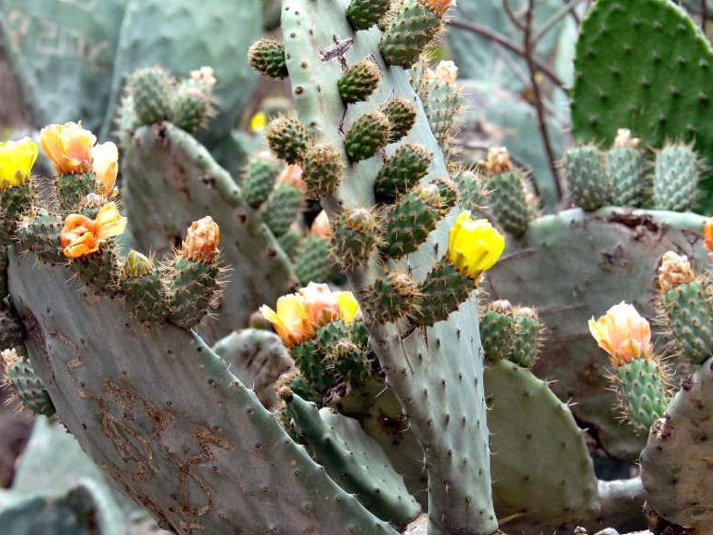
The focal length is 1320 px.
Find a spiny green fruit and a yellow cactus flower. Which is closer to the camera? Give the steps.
Spiny green fruit: pixel (642, 392), depth ≈ 102.1 cm
Yellow cactus flower: pixel (91, 231), depth ≈ 91.5 cm
Depths: 91.5 < 102.1
Closer: yellow cactus flower
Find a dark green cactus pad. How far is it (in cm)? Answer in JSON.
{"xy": [221, 439], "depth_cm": 96.8}
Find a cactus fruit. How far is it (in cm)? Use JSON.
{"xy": [625, 170], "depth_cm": 138.7}
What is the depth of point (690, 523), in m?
0.97
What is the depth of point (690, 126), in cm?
143.7
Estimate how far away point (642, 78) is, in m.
1.45
